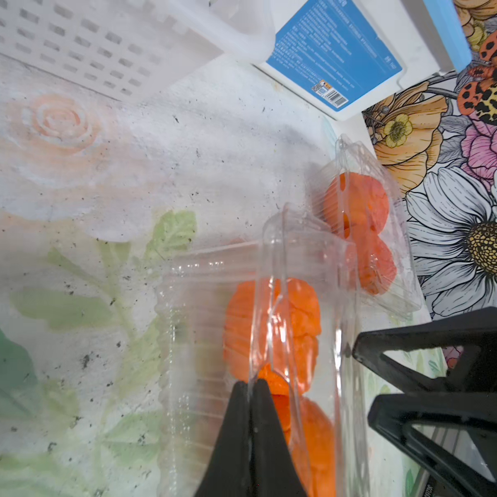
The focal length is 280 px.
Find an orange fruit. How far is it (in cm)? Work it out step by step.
Position in the image: (365, 208)
Edge pixels: (322, 210), (388, 197)
Apparent size = √((388 - 322)² + (210 - 197)²) = 67 px
Real size ≈ 7.6 cm
Distance = focal length × real size / apparent size = 280 × 7.6 / 67 = 31.8 cm
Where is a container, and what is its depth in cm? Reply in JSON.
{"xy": [188, 404], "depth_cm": 16.8}
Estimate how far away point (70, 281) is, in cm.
14.6
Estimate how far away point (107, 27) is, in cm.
12.8
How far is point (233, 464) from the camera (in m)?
0.06
